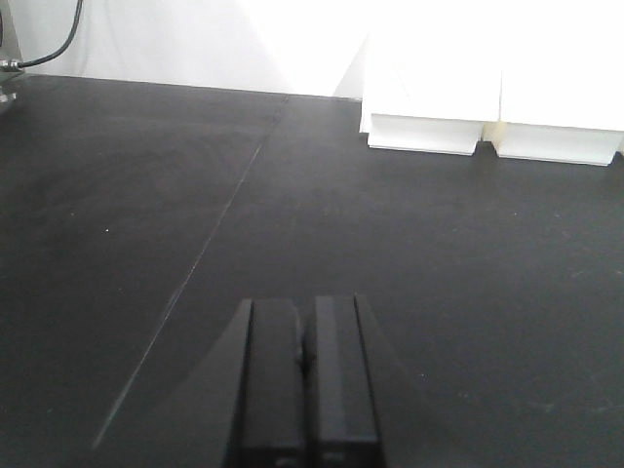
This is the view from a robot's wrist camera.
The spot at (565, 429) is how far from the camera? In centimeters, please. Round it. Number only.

27

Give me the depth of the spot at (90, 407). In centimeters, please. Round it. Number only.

27

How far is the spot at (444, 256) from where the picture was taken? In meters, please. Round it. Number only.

0.41

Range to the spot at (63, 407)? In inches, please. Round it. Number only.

11

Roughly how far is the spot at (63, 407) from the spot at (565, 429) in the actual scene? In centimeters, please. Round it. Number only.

28

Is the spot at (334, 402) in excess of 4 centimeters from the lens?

Yes

